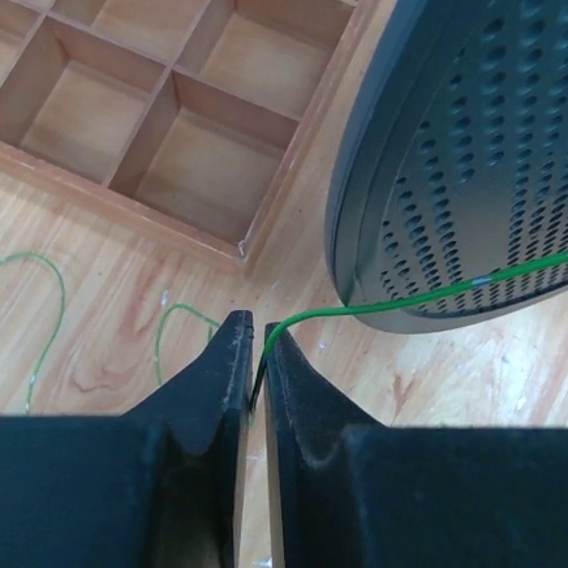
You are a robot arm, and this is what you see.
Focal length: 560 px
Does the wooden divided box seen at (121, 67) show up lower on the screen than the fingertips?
No.
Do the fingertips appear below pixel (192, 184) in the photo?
Yes.
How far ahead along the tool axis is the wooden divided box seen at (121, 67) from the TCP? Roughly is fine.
Around 24 cm forward.
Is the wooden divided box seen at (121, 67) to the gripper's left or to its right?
Going by the photo, left.
